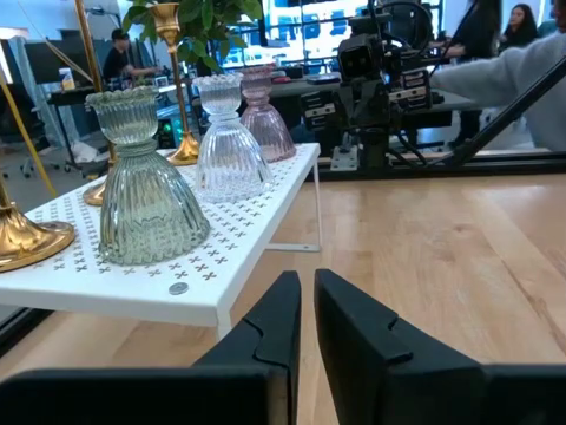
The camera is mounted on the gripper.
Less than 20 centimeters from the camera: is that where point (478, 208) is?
no
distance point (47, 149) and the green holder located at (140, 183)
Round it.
They're about 525 centimeters apart.
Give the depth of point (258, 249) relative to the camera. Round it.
I'd say 23 centimeters.
